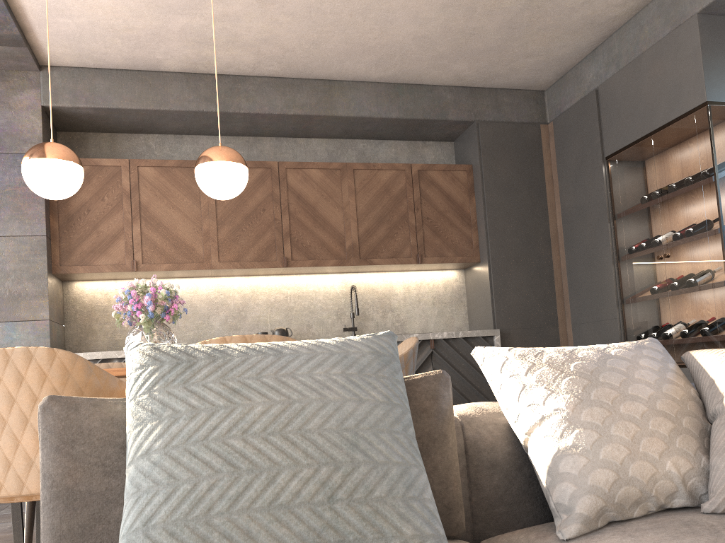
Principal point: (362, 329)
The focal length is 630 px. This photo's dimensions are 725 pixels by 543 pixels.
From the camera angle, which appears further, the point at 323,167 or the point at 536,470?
the point at 323,167

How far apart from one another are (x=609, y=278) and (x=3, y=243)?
4419 mm

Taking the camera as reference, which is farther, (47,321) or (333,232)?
(333,232)

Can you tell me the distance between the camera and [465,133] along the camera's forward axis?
5.56m

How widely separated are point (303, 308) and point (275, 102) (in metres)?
1.67

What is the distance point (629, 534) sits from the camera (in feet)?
3.64

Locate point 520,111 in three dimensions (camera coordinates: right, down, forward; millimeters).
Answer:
(1376, -1902, 5462)

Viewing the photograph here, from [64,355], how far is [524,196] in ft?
14.4

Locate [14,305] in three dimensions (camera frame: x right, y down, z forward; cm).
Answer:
(-242, -16, 434)

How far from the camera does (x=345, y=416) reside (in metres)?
1.04

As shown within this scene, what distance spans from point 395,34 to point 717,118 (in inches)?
86.1

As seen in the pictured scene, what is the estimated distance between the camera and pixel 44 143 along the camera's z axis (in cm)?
258

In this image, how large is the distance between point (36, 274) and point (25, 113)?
3.82 ft

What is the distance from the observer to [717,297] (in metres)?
3.85

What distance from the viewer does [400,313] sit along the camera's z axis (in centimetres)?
555

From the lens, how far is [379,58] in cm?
476

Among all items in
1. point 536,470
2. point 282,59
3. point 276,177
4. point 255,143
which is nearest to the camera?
point 536,470

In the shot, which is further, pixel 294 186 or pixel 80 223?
pixel 294 186

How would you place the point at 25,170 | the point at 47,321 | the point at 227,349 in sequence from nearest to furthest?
the point at 227,349 → the point at 25,170 → the point at 47,321

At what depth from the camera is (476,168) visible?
5392mm

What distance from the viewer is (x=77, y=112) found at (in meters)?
4.65

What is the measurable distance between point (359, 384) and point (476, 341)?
162 inches

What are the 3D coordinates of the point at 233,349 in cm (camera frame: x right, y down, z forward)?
(-23, 4, 114)
